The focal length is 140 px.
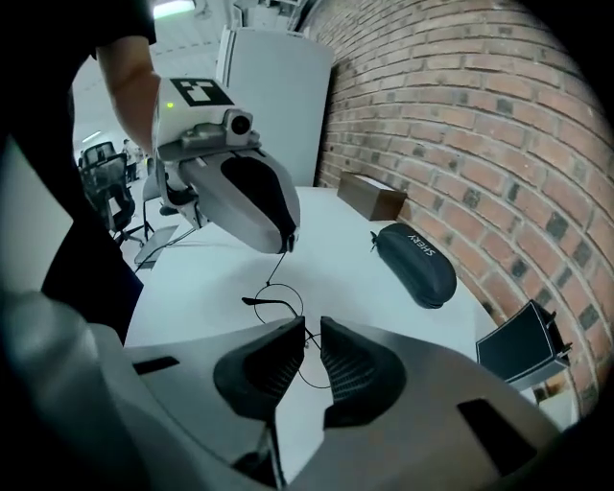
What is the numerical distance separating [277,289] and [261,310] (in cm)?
3.7

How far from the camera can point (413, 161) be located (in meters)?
0.337

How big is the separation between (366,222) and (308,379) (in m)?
0.371

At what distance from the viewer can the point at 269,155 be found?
138 mm

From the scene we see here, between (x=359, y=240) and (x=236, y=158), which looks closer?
(x=236, y=158)

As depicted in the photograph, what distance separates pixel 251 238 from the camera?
0.098 metres

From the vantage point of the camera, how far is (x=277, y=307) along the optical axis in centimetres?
16.9

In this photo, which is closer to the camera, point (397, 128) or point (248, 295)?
point (248, 295)

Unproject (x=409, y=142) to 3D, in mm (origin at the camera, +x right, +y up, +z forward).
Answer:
(298, 315, 332)

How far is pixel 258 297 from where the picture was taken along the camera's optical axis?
0.175 m

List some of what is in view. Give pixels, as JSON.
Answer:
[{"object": "round-lensed glasses", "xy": [281, 305]}]

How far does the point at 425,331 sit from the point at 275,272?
23.5 cm

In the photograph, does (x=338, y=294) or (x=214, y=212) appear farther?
(x=338, y=294)

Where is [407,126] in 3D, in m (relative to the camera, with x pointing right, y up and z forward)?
(0.297, 0.369, 0.318)

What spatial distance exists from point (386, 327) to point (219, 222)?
21.7 cm

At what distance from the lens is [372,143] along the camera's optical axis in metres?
0.466

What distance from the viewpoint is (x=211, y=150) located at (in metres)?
0.096

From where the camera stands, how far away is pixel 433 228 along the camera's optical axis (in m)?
0.323
